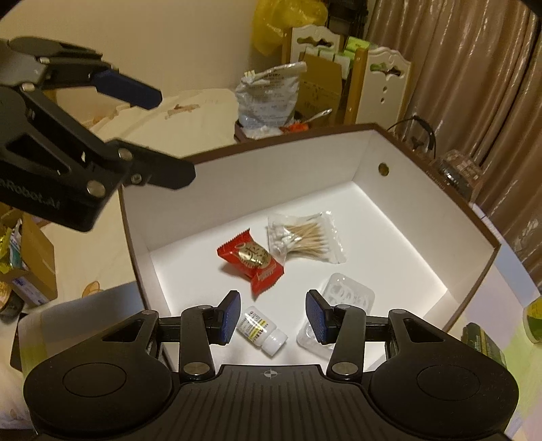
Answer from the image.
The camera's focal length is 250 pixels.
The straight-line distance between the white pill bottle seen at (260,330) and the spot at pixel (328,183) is 9.9 in.
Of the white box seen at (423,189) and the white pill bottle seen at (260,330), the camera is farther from the white box.
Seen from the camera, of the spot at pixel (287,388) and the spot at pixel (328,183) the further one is the spot at pixel (328,183).
